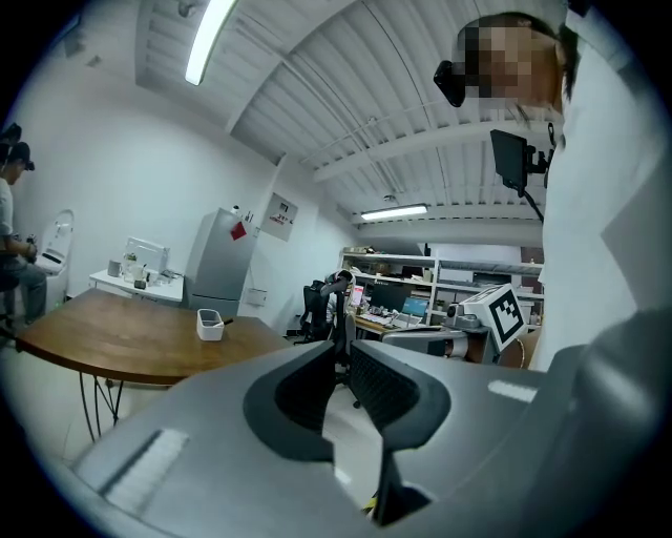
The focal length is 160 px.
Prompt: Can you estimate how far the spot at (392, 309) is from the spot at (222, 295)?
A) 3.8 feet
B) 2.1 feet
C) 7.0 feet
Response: C

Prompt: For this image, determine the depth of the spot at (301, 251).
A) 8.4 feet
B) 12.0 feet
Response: A

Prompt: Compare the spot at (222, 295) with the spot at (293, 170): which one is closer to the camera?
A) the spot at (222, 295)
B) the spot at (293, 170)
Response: A

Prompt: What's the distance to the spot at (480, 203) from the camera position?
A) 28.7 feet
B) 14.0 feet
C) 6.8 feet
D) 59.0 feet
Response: C

